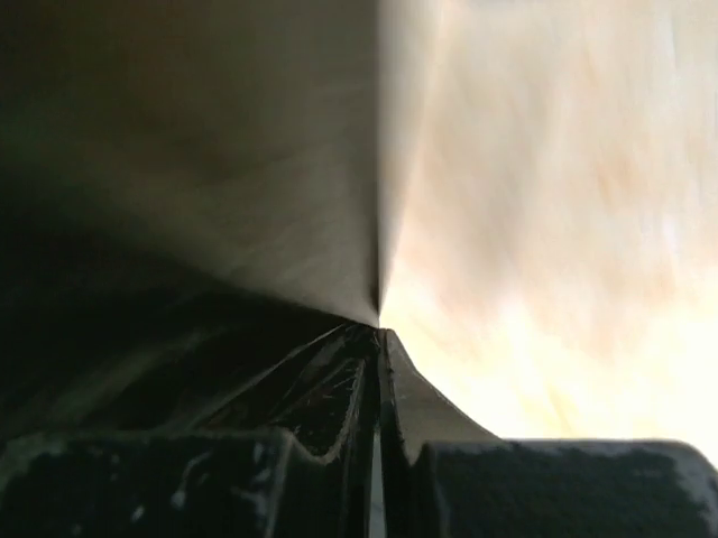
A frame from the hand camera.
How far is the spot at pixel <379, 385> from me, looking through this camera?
10.2 cm.
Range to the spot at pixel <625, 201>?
32.6 cm.
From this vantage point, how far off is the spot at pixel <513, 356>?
36.2 cm.
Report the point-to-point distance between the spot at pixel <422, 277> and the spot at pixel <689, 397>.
20.7 cm.
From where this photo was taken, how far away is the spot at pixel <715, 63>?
30.1 cm.
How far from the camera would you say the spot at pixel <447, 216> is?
39.0 cm.
